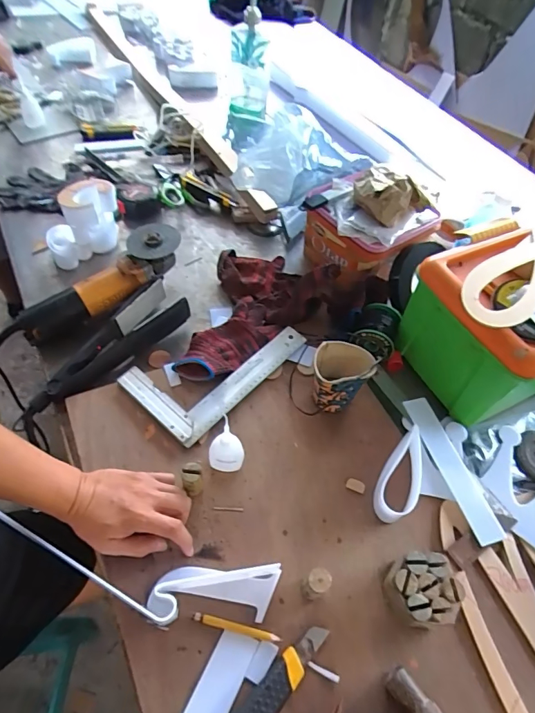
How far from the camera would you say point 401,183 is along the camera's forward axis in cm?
69.2

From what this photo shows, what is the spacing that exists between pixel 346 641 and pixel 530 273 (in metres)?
0.497

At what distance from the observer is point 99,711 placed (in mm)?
988

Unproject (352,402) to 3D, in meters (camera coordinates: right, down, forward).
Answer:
(0.124, 0.067, 0.626)

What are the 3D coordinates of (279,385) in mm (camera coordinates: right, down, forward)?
(18, 44, 649)

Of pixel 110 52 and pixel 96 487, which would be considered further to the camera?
pixel 110 52

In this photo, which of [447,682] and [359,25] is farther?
[359,25]

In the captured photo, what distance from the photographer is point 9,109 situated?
0.977 m

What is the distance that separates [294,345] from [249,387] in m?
0.106

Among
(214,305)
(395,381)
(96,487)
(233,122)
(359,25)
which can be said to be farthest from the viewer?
(359,25)

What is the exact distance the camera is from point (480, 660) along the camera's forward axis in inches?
18.54

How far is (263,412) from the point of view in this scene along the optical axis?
2.028 ft

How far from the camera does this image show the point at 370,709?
43.4 centimetres

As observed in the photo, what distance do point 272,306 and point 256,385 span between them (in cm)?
17.1

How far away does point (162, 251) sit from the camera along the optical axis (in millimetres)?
692

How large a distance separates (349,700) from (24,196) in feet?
3.155

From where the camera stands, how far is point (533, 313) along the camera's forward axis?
50.8 centimetres

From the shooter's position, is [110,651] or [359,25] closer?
[110,651]

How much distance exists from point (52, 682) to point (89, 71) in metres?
1.504

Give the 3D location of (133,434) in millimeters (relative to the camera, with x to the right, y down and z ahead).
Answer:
(-183, 106, 586)

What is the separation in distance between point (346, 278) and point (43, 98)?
874mm

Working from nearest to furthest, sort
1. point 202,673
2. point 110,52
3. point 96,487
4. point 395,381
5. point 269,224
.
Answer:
point 202,673
point 96,487
point 395,381
point 269,224
point 110,52

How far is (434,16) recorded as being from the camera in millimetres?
1904
